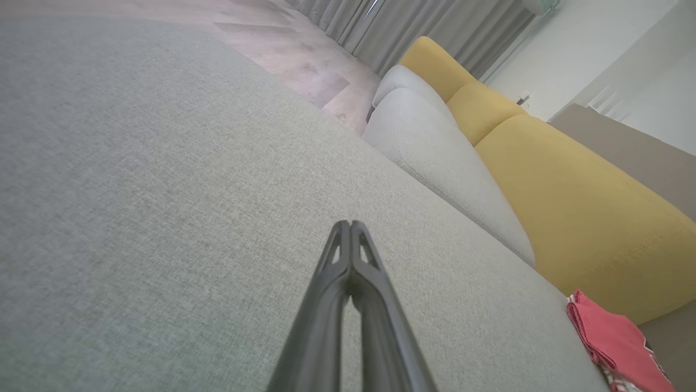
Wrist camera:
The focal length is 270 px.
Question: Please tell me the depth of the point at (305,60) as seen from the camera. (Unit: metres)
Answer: About 1.911 m.

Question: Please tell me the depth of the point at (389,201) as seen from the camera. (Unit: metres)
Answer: About 0.313 m.

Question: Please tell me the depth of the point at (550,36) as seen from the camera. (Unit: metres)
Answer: About 2.253 m.

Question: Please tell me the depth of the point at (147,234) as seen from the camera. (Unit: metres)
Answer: About 0.141 m.

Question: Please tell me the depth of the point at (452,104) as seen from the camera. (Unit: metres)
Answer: About 2.377 m.

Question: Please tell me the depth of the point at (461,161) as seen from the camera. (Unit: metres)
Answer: About 0.826 m.

